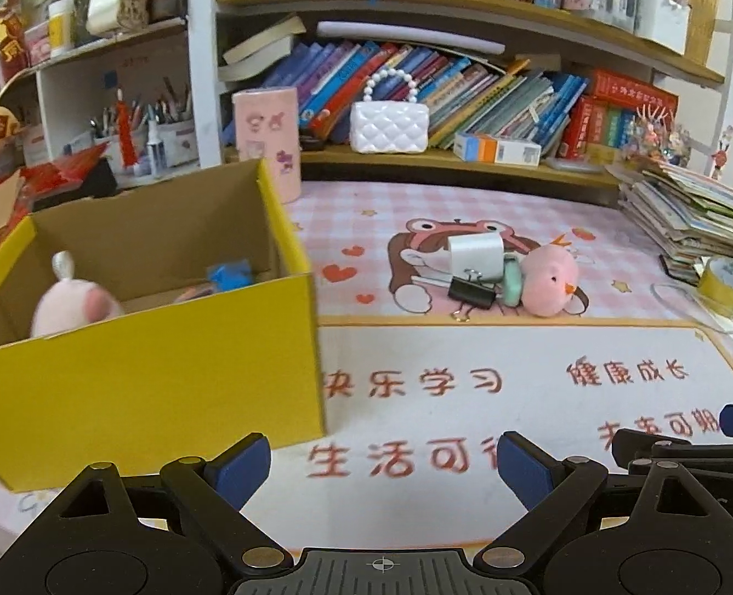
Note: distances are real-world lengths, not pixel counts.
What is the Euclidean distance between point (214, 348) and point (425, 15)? 67.8 cm.
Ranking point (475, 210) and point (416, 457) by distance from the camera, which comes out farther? Point (475, 210).
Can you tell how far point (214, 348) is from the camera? 17.6 cm.
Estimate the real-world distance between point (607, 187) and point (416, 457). 64.8 cm.
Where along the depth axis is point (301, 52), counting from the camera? 59.9 cm.
